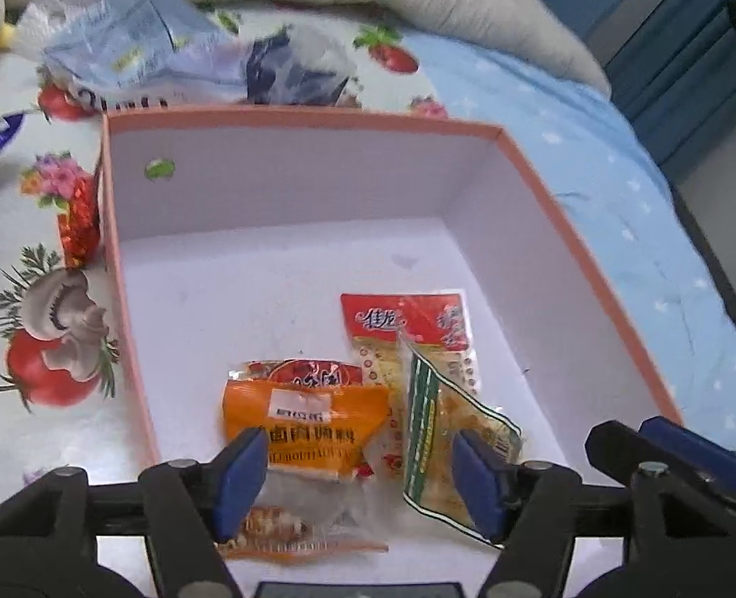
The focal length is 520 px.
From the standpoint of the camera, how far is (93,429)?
27.6 centimetres

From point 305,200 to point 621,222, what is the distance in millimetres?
469

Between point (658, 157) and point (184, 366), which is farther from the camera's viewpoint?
point (658, 157)

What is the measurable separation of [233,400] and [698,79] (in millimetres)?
2301

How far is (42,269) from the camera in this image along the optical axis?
1.031 feet

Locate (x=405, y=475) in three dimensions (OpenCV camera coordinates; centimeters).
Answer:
(2.2, 10.3, 29.6)

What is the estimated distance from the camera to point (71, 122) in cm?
38.0

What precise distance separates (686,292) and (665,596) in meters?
0.716

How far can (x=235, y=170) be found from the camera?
1.116ft

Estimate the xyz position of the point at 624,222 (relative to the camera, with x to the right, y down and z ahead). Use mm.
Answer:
(351, -107, 654)

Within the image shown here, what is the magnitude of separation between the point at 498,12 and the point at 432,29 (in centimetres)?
12.3

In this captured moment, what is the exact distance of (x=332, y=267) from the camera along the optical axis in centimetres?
41.1

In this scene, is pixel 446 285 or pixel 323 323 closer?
pixel 323 323

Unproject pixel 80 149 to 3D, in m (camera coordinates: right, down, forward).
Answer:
(-0.235, -0.125, 0.372)

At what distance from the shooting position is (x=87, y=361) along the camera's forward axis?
29.7 cm

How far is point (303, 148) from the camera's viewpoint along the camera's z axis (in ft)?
1.147

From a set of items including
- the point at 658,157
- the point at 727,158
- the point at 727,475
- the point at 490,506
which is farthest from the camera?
the point at 658,157

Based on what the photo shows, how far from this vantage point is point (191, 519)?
7.7 cm

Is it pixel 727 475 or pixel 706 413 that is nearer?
pixel 727 475

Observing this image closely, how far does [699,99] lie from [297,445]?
228.6 cm

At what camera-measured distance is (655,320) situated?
1.842 feet

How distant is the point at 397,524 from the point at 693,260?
0.674 metres

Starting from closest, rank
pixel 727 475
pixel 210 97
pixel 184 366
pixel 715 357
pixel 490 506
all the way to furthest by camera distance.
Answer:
pixel 490 506
pixel 727 475
pixel 184 366
pixel 210 97
pixel 715 357
